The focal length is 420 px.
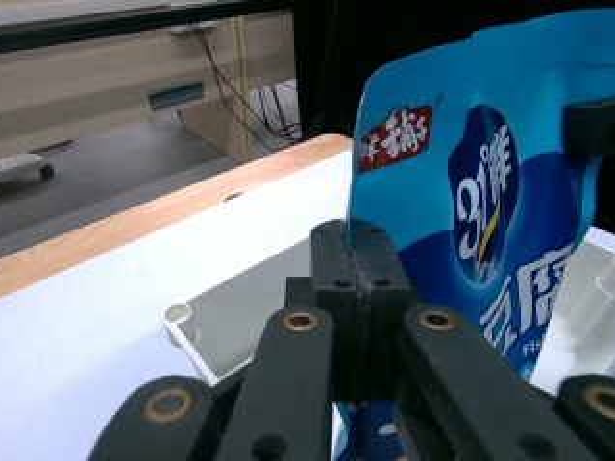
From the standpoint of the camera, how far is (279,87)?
6.573 feet

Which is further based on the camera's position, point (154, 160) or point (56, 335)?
point (154, 160)

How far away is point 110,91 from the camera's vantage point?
134.2 centimetres

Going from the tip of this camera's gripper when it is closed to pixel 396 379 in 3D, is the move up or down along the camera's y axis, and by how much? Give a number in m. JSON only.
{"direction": "down", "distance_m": 0.021}

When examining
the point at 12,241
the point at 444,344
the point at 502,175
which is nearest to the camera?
the point at 444,344

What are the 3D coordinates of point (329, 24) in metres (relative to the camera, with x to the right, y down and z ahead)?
(0.071, -0.673, 1.355)

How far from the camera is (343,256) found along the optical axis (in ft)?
0.324

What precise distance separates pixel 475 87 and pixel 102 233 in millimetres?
465

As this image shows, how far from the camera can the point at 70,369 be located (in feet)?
1.064

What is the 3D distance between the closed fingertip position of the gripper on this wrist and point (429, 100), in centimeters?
5.9

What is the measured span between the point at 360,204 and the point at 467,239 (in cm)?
5.5

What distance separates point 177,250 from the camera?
44.1 centimetres

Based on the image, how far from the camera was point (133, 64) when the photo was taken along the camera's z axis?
1.350 m

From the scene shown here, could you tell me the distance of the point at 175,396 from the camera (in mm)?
57

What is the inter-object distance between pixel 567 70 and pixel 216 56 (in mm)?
1539

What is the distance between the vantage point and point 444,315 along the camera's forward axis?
7.4 centimetres

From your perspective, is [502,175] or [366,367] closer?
[366,367]

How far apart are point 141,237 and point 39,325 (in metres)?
0.151

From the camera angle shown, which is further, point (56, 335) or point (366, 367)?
point (56, 335)

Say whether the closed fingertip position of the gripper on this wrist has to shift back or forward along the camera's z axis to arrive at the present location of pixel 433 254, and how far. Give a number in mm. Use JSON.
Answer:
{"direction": "forward", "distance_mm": 43}

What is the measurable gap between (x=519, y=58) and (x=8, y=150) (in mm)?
1466

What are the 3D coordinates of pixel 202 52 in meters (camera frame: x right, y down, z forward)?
(-0.375, -0.636, 1.482)

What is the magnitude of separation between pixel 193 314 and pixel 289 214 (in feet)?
0.787

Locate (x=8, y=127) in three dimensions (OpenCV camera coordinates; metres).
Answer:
(-0.880, -0.303, 1.206)

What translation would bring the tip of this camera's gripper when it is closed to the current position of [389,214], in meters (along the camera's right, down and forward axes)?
(0.019, -0.013, 0.027)

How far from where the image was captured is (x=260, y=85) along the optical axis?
5.615 ft

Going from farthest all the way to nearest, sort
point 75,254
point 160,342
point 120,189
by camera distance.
1. point 120,189
2. point 75,254
3. point 160,342
